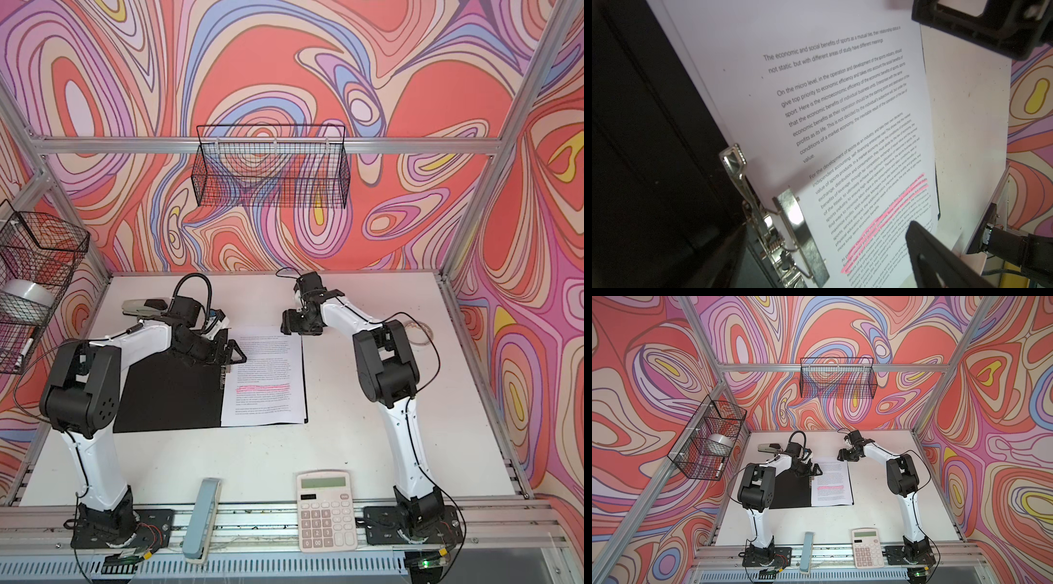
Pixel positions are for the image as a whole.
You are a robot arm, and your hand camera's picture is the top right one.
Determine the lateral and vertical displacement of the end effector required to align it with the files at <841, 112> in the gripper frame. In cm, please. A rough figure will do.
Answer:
2 cm to the right, 5 cm up
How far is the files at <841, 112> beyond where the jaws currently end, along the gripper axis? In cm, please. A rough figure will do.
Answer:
7 cm
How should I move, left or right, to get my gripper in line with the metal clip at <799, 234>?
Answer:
left
